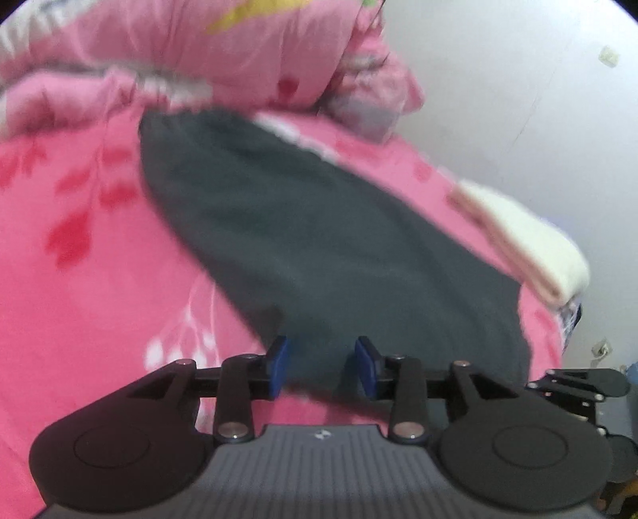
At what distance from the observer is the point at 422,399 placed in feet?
0.240

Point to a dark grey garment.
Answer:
[319, 240]

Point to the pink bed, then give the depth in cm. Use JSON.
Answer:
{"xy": [92, 304], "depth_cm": 16.1}

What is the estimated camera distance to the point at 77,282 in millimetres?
167

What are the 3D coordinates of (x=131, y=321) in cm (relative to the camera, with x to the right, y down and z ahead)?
(-12.1, 3.1, 16.4)

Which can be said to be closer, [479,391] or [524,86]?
[479,391]

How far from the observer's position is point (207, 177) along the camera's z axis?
25.1 centimetres

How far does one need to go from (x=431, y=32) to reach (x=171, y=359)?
5.357 ft

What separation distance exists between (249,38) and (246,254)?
42.5 cm

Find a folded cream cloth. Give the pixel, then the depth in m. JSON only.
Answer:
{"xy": [530, 248], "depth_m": 0.370}

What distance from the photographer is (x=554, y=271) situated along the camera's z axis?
0.333 metres

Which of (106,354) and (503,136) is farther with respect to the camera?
(503,136)

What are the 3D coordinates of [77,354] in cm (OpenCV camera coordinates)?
(-14.8, 5.0, 13.3)

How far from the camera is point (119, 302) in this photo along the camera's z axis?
170 millimetres

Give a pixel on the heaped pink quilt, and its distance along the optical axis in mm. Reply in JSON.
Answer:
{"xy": [223, 52], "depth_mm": 384}

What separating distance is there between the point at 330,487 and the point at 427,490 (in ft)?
0.059

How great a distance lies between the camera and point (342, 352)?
173 millimetres

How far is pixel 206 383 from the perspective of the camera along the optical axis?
8.9 centimetres

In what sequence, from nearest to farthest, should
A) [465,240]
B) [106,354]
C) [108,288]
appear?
[106,354] → [108,288] → [465,240]

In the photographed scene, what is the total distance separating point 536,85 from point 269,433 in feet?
4.684

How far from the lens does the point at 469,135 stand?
3.588 ft
